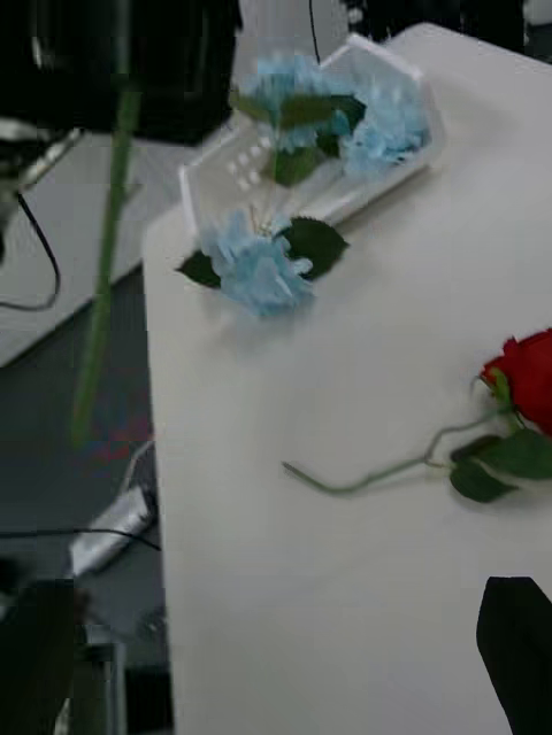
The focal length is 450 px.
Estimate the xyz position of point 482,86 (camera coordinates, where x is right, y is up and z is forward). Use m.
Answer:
(0.315, 0.420, 0.662)

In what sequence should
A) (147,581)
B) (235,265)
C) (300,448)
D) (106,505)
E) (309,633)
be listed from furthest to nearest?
(106,505)
(147,581)
(235,265)
(300,448)
(309,633)

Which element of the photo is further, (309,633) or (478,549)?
(309,633)

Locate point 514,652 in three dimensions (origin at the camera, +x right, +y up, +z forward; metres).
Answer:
(0.045, -0.052, 0.082)

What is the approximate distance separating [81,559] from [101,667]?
37.77 inches

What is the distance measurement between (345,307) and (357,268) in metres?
0.064

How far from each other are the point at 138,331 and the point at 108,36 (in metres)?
2.270

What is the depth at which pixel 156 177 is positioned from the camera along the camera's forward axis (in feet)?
7.967

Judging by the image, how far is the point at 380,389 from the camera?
18.91 inches

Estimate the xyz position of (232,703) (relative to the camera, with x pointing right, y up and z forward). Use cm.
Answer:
(-3.3, -29.4, 39.3)

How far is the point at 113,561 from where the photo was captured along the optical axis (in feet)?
4.958

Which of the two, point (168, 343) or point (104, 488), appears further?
point (104, 488)

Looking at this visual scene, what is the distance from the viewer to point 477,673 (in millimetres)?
316

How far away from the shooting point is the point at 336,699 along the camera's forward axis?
1.157 feet

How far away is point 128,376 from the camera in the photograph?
214.5cm

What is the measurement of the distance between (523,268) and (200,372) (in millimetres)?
423

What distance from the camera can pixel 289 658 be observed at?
0.387 metres

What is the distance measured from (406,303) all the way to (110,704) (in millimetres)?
668

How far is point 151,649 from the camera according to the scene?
0.698 metres

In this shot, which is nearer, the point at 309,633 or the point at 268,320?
the point at 309,633

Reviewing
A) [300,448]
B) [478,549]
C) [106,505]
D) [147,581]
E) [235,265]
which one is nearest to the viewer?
[478,549]

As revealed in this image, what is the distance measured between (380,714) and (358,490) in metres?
0.173

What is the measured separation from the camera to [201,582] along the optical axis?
0.471 meters
